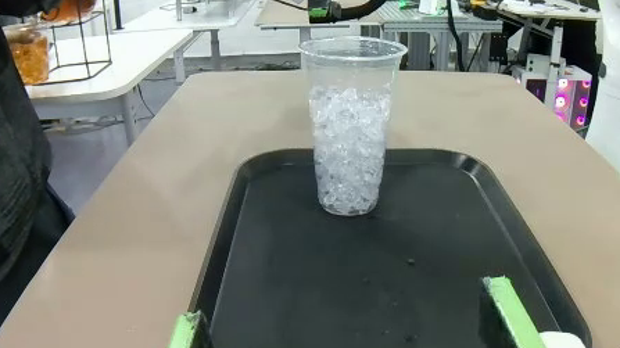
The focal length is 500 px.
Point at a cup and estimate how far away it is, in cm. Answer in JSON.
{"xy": [351, 71], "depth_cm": 38.5}
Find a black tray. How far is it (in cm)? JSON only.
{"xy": [343, 318], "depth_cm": 33.6}
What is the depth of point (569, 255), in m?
0.39
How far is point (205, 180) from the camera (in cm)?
51.8
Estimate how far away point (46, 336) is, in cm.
30.5
